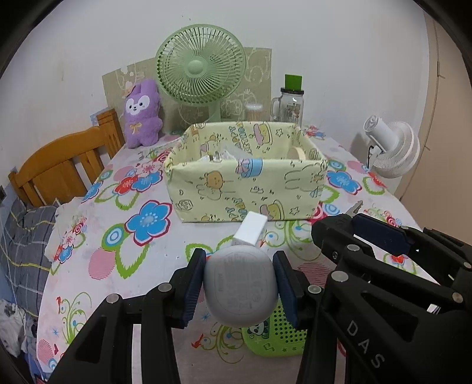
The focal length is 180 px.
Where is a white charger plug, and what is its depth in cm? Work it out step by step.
Pixel: (252, 232)
Opposite edges: (239, 226), (262, 235)
Apparent size = sqrt((262 - 239)**2 + (235 - 226)**2) = 25 px
Real size ~ 2.7 cm
Distance = focal length * real size / apparent size = 180 * 2.7 / 25 = 19.4 cm
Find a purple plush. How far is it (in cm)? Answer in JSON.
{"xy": [141, 115], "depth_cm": 44.3}
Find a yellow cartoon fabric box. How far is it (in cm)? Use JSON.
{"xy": [247, 183], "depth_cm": 20.6}
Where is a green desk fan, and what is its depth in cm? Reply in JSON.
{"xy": [200, 66], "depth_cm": 29.8}
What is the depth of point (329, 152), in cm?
42.5
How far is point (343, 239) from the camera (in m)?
0.096
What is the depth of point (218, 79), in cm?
32.9
